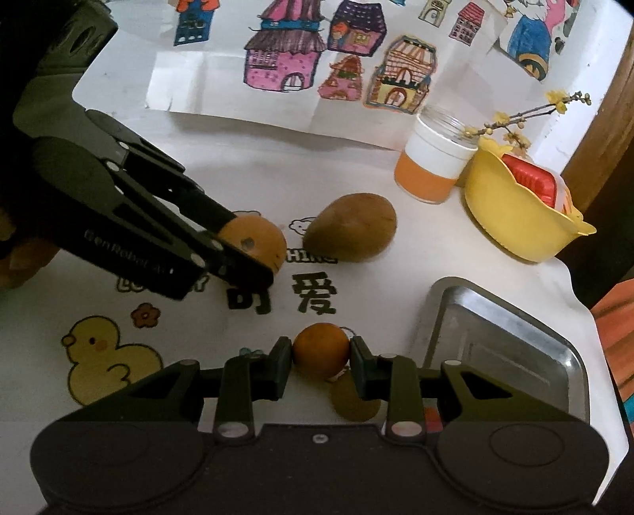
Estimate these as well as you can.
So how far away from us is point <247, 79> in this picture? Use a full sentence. Relative to the camera, point <247, 79> sits at a depth of 0.250 metres.
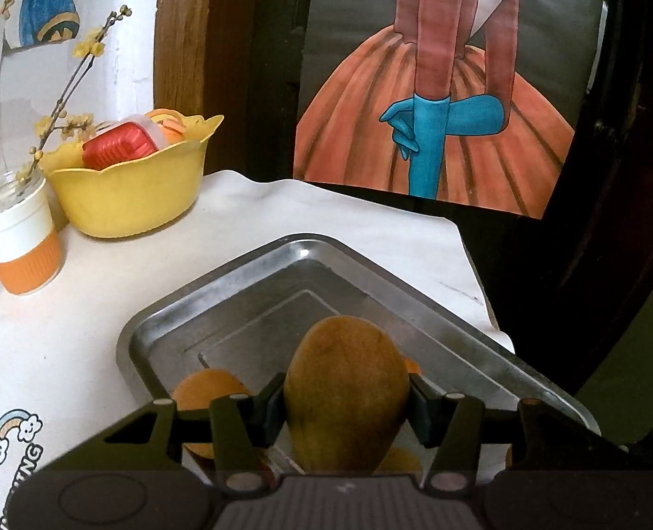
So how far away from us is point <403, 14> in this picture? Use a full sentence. Relative to the camera, point <403, 14> sits at a depth of 0.508 metres.
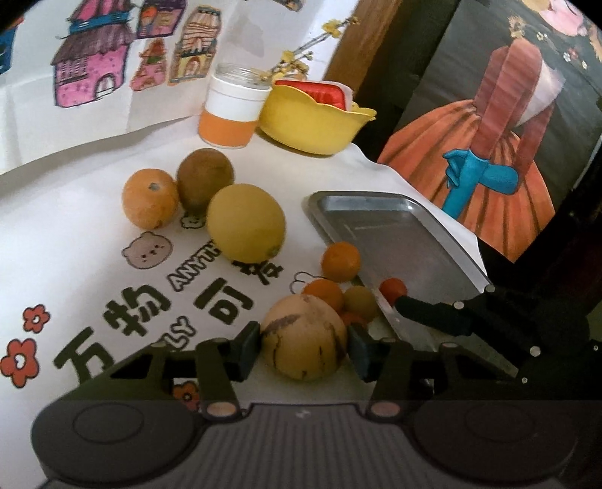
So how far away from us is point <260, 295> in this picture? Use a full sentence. Relative to the camera, point <260, 295> sits at a depth of 0.195 metres.
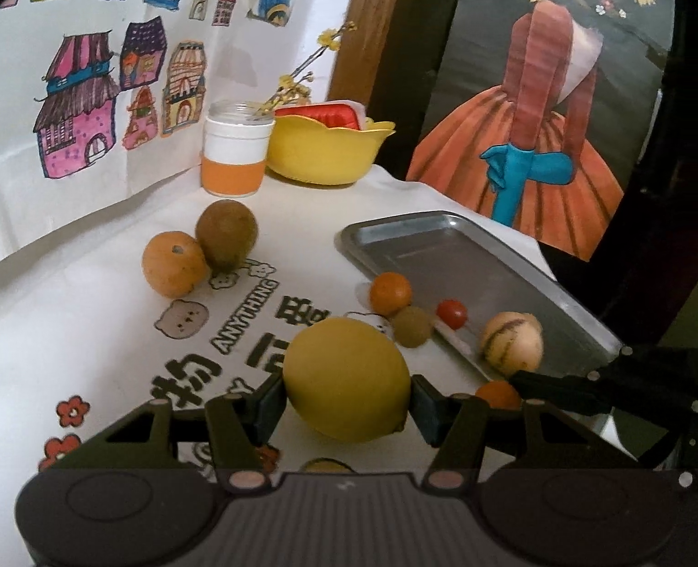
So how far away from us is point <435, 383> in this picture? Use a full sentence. Relative to the camera, point <435, 383> sits at a depth of 0.215 metres.
